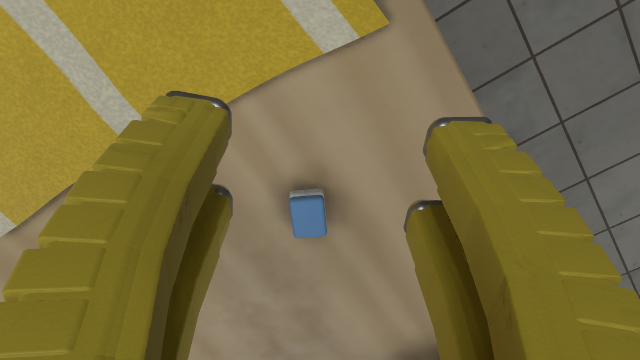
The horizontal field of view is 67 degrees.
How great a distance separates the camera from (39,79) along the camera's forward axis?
1.050 feet

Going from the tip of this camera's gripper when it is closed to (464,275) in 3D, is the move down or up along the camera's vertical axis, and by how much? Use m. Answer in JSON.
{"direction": "down", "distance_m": 0.026}

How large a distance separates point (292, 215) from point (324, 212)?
0.95 inches

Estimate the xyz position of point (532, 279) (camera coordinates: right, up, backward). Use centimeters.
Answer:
(3.9, -1.8, -8.7)

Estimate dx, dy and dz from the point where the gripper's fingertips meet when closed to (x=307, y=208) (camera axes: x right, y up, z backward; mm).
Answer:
(-11, -22, -211)

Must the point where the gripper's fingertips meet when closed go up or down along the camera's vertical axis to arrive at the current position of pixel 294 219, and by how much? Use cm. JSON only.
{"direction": "down", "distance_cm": 3.0}

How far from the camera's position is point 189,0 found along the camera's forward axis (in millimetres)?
294

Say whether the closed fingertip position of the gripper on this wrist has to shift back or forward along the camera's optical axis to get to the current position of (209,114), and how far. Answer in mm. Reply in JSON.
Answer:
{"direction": "back", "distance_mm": 19}

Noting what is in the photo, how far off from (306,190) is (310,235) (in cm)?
3.5

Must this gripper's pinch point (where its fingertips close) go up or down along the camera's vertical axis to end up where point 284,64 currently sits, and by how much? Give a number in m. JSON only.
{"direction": "up", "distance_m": 0.075}

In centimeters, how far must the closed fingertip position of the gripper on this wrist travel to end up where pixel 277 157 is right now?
21.1

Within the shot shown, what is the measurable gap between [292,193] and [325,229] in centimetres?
3.8

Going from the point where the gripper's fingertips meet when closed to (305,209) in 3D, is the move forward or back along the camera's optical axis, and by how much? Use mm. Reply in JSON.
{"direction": "forward", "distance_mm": 212}

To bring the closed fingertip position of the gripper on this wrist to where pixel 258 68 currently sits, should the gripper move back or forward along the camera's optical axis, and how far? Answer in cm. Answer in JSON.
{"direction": "forward", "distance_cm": 16.8}

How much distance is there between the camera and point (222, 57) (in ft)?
1.022

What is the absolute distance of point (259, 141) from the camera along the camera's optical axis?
34.8 cm

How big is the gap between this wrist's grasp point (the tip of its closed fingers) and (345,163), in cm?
21.2

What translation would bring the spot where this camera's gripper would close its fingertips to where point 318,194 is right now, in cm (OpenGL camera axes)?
(-0.2, -1.1, -21.5)

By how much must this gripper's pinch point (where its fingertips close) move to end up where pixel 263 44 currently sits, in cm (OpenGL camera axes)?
(-3.7, 8.6, -16.0)

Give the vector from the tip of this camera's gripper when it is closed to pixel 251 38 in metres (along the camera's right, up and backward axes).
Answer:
(-0.045, 0.089, -0.158)
